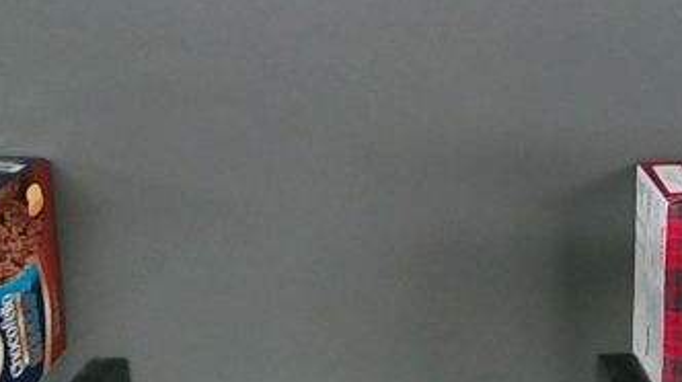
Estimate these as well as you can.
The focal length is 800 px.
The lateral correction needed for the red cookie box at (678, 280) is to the right.
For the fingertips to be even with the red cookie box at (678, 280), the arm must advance 31.9 cm.
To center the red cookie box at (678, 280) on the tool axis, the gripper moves 17.8 cm to the right and 11.3 cm down.
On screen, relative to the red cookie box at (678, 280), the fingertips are lower.
